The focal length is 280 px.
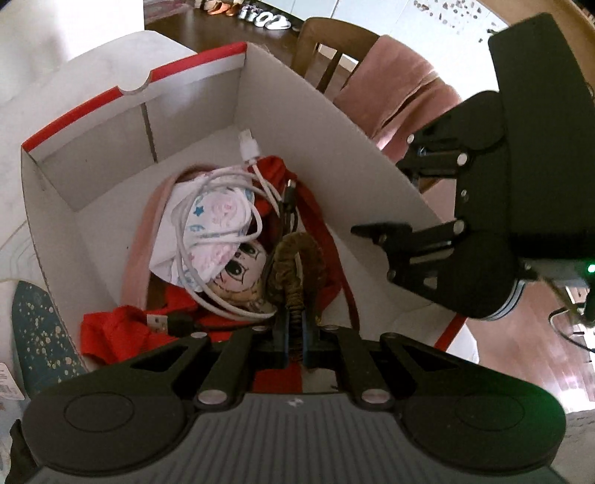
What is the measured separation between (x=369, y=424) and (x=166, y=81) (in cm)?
24.2

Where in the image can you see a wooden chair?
[326,41]

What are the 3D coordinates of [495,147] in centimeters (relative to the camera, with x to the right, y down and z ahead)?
(9.7, -4.8, 10.2)

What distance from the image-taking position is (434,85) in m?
0.413

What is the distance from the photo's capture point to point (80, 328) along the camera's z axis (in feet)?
0.357

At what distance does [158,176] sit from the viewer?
0.805 ft

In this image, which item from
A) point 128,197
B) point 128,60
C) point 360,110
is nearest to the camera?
point 128,197

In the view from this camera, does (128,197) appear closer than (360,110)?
Yes

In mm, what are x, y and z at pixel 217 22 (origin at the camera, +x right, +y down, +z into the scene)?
(-635, -1846, 1657)

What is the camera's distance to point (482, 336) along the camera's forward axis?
120.8 cm

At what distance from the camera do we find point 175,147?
0.826ft

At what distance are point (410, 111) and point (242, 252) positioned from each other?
0.461 m

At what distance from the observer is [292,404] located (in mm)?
56

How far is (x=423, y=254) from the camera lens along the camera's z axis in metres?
0.152

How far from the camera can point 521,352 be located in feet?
4.100

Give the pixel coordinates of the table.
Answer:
(74, 82)

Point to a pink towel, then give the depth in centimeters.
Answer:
[394, 78], 44.1 centimeters

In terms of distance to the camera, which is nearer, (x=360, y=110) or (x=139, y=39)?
(x=139, y=39)

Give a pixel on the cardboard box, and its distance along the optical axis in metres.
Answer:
(334,122), 0.187 metres

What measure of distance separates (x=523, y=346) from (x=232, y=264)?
199.9 centimetres

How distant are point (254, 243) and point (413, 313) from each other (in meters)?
0.158
